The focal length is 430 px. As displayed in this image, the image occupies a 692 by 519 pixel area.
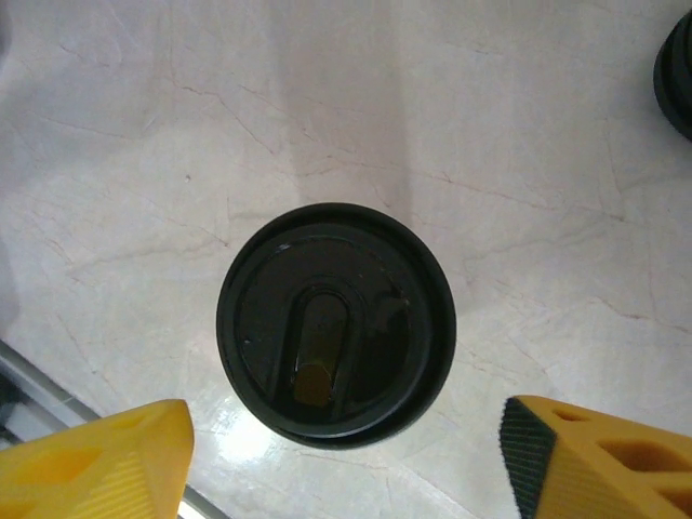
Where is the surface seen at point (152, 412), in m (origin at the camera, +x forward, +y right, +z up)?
(0.082, -0.037, -0.030)

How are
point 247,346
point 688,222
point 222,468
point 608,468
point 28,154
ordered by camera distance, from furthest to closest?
1. point 28,154
2. point 222,468
3. point 688,222
4. point 247,346
5. point 608,468

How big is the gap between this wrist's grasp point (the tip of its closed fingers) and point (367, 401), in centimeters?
4.8

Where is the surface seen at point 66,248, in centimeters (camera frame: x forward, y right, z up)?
(30.6, -19.9, 0.9)

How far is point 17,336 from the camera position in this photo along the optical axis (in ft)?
1.020

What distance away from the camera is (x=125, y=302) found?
294mm

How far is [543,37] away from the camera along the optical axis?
24.7 centimetres

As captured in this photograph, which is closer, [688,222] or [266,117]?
[688,222]

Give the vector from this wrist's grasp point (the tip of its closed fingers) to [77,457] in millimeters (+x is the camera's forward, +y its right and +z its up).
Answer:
(-22, -46, 2)

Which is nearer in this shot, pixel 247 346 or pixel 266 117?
pixel 247 346

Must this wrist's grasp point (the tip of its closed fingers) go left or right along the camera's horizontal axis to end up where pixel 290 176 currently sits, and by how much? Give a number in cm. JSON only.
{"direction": "left", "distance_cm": 3.4}

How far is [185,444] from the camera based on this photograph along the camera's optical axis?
0.299 ft

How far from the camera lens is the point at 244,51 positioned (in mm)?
286

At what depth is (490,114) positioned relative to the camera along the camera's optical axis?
25.1cm

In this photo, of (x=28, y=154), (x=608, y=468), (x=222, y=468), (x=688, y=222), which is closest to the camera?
(x=608, y=468)

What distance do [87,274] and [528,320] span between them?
11.65 inches

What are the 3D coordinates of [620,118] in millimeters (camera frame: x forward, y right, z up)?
(237, 157, 80)

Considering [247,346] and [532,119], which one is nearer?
[247,346]

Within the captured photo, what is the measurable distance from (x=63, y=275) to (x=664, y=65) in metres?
0.392

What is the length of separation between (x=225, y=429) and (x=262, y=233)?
17.3 centimetres

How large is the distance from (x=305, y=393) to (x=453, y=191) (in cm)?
16.0

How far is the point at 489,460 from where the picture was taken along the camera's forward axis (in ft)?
0.794

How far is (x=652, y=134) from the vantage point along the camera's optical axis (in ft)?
0.764

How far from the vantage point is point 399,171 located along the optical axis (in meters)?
0.261

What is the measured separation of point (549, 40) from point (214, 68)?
21.3 centimetres

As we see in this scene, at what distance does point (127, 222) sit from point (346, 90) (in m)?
0.176

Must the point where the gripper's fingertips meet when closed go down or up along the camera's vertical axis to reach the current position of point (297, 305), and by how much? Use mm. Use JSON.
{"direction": "up", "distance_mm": 20}
